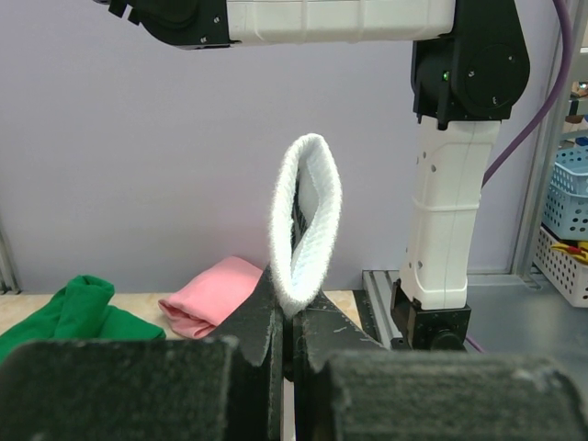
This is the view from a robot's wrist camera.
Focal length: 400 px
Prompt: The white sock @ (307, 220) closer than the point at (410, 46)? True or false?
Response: true

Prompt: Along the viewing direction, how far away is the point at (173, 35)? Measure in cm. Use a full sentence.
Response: From the lens, the point at (173, 35) is about 28.7 cm away.

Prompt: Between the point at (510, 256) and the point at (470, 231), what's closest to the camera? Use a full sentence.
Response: From the camera's viewpoint, the closer of the point at (510, 256) and the point at (470, 231) is the point at (470, 231).

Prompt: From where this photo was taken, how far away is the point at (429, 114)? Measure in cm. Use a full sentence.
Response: Measured from the camera, the point at (429, 114) is 37.4 cm away.

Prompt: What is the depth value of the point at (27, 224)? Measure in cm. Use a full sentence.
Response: Measured from the camera, the point at (27, 224) is 77.2 cm away.

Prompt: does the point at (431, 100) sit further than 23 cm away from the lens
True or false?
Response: true

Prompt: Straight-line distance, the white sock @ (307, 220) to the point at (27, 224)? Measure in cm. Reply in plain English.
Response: Straight-line distance, the white sock @ (307, 220) to the point at (27, 224): 83.6 cm.

